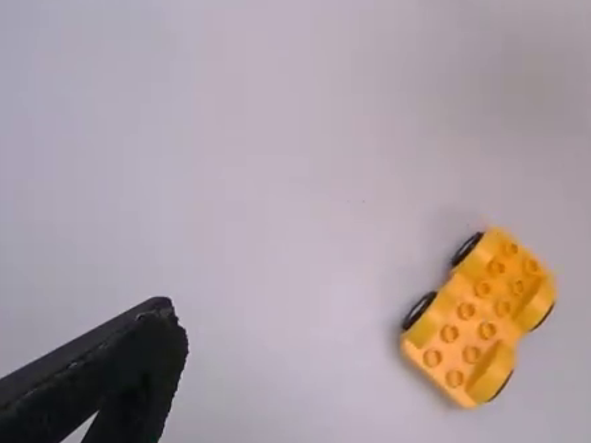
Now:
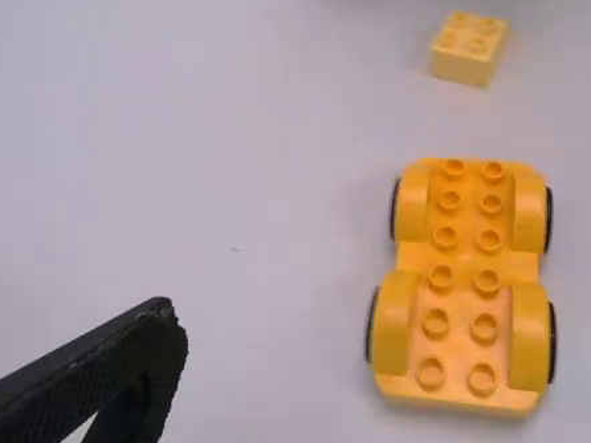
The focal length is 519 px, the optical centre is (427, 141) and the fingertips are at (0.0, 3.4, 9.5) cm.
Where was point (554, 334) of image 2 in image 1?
[505, 382]
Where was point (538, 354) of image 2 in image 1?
[491, 387]
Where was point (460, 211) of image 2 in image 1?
[499, 278]
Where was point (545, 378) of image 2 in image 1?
[486, 399]
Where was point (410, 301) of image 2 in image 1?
[444, 313]
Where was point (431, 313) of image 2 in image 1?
[451, 327]
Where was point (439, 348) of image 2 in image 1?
[443, 347]
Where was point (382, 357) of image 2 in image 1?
[415, 334]
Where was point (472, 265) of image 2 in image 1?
[487, 315]
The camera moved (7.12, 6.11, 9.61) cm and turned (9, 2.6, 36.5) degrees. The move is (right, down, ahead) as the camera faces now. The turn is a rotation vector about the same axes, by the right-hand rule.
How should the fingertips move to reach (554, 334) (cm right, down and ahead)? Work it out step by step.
In image 1: (505, 382)
Lens distortion: small
Without the rotation = (505, 382) rotated by (-9, -2.6, -36.5) degrees = (650, 384)
Shift in x = 650 - 554 = 96 px
Pixels from centre = 650 - 427 = 223 px
Depth = (focal length · move right - pixels from centre · move ahead) / shift = (519 · 7.12 - 223 · 9.61) / 96 = (3695.28 - 2143.03) / 96 = 1552.25 / 96 = 16.2 cm
Right of the camera = (x - centre x) · depth / focal length = (554 - 427) · 16.2 / 519 = 4.0 cm
Down from the camera = (y - centre y) · depth / focal length = (334 - 141) · 16.2 / 519 = 6.0 cm
Offset = (right, down, depth) - fingertips = (4.0, 6.0, 16.2) - (0.0, 3.4, 9.5) = (4.0, 2.6, 6.7) cm
Between the fingers? no
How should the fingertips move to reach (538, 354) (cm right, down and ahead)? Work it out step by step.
In image 1: (491, 387)
Lens distortion: small
Without the rotation = (491, 387) rotated by (-9, -2.6, -36.5) degrees = (642, 398)
Shift in x = 642 - 538 = 104 px
Pixels from centre = 642 - 427 = 215 px
Depth = (focal length · move right - pixels from centre · move ahead) / shift = (519 · 7.12 - 215 · 9.61) / 104 = (3695.28 - 2066.15) / 104 = 1629.13 / 104 = 15.7 cm
Right of the camera = (x - centre x) · depth / focal length = (538 - 427) · 15.7 / 519 = 3.4 cm
Down from the camera = (y - centre y) · depth / focal length = (354 - 141) · 15.7 / 519 = 6.4 cm
Offset = (right, down, depth) - fingertips = (3.4, 6.4, 15.7) - (0.0, 3.4, 9.5) = (3.4, 3.0, 6.2) cm
Between the fingers? no
